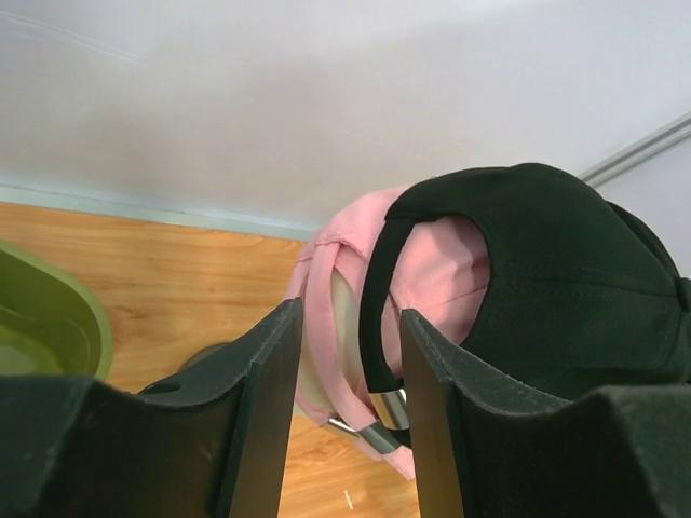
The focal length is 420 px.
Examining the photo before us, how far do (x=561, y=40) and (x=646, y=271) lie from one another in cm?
40.3

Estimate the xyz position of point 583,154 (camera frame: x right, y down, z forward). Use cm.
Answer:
(39.8, -18.6, 71.9)

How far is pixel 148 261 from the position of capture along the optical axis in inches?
22.08

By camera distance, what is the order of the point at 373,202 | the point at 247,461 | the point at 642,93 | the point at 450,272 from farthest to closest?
1. the point at 642,93
2. the point at 373,202
3. the point at 450,272
4. the point at 247,461

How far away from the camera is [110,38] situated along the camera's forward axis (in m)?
0.37

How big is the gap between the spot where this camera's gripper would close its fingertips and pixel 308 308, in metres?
0.08

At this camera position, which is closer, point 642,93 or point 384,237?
point 384,237

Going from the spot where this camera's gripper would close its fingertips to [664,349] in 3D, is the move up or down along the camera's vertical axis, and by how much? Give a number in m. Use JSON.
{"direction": "down", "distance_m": 0.020}

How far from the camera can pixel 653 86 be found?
583 millimetres

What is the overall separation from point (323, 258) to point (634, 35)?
505mm

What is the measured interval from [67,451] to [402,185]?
68.2 cm

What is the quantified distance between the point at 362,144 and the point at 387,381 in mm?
439

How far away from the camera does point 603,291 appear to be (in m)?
0.17

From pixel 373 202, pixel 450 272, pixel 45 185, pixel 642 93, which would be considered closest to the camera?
pixel 450 272

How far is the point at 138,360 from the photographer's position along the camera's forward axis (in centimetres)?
50.5

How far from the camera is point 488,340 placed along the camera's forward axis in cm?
17.8

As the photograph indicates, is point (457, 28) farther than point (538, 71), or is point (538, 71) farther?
point (538, 71)

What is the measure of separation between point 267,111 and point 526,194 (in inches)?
14.58

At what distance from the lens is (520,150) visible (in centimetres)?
66.9

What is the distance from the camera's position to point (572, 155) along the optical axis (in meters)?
0.72

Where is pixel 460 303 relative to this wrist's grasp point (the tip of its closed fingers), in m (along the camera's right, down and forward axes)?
(0.052, 0.001, 0.049)

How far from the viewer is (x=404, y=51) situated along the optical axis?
17.57 inches

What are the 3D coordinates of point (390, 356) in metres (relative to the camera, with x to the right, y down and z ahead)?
(0.018, 0.044, 0.199)

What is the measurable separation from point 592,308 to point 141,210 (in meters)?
0.58

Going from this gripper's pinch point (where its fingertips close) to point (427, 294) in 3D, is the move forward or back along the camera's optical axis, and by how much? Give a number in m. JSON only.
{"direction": "forward", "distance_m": 0.051}

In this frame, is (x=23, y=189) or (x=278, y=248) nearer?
(x=23, y=189)

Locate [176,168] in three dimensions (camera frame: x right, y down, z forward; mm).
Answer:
(-228, -122, 546)
